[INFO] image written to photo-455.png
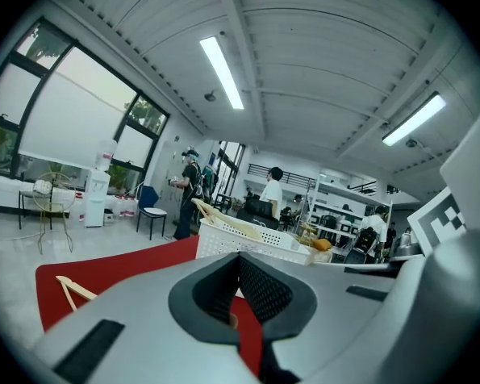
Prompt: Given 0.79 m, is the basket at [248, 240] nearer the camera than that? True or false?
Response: True.

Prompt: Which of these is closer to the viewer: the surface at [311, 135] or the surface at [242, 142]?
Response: The surface at [311, 135].

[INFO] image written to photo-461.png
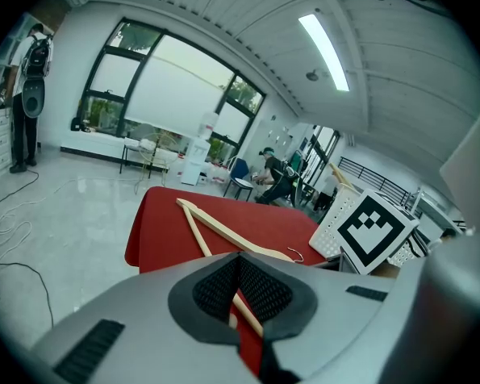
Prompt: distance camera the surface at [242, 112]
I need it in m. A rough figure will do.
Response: 2.7 m.

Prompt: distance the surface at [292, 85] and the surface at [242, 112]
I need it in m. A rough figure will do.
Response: 1.4 m.

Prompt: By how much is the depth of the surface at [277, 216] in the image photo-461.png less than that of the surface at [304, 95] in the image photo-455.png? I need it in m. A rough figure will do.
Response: 1.0 m.

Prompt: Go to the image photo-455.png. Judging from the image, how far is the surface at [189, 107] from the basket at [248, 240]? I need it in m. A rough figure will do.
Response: 3.5 m.

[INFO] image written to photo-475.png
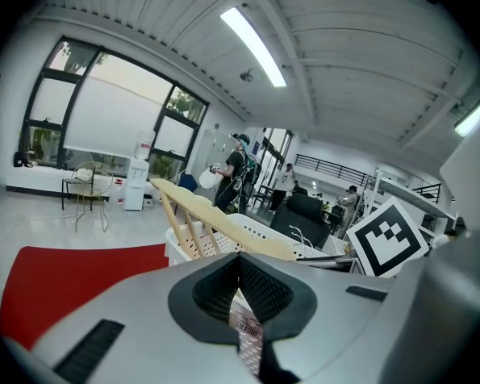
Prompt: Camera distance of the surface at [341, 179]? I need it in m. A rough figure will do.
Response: 3.6 m.

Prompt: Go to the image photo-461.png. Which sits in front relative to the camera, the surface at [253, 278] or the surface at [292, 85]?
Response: The surface at [253, 278].

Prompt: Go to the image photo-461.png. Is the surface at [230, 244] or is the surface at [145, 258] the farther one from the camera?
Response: The surface at [230, 244].

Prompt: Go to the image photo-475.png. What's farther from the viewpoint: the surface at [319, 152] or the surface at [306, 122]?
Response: The surface at [319, 152].

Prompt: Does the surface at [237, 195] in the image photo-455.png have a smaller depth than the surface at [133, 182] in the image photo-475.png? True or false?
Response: False.

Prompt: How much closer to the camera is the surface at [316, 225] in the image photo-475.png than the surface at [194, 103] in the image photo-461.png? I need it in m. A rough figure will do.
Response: 1.2 m.

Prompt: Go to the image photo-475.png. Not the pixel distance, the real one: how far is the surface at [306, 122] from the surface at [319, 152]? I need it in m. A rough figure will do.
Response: 2.2 m.

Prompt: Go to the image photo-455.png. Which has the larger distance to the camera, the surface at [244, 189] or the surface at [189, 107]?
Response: The surface at [244, 189].

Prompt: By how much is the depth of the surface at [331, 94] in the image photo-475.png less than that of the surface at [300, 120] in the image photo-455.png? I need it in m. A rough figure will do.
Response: 0.7 m.

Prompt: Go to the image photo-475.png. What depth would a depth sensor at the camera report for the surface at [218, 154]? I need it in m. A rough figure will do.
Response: 2.6 m.

